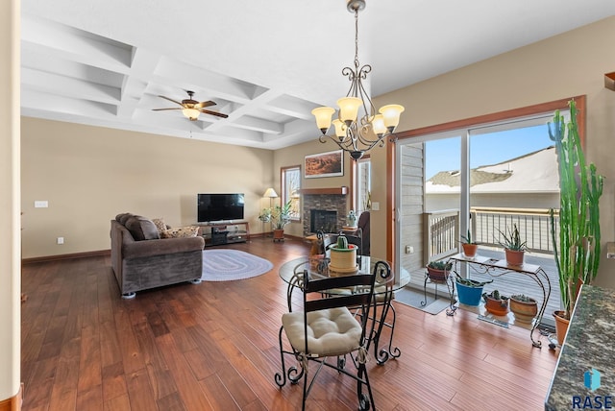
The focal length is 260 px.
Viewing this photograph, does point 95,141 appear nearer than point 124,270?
No

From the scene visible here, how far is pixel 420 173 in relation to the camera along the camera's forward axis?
11.6 feet

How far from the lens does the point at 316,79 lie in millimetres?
2941

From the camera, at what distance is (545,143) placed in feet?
8.25

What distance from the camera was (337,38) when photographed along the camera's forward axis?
226 cm

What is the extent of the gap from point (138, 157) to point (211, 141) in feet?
5.54

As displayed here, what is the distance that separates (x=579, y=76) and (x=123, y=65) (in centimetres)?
443

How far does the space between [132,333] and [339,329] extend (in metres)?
2.00

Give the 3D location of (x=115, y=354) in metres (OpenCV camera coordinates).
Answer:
(-1.54, 1.20, 2.08)

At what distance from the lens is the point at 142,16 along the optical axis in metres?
1.94

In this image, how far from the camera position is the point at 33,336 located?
2.30 m

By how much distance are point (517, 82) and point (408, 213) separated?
5.95 feet

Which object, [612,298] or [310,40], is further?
[310,40]

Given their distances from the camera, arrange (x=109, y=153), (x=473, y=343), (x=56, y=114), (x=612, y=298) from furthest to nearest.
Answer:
(x=109, y=153) → (x=56, y=114) → (x=473, y=343) → (x=612, y=298)

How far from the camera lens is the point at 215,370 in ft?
6.24

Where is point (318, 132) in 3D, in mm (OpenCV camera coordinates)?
(246, -1634, 5754)

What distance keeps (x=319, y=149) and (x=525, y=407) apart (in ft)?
18.5

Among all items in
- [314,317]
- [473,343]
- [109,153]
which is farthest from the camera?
[109,153]

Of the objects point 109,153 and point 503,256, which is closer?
point 503,256

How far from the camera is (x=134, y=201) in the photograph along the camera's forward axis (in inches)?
227

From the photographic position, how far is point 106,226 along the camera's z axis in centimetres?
547

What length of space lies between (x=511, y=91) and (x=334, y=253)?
2368mm

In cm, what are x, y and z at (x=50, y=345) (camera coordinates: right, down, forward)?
(-218, 118, 219)
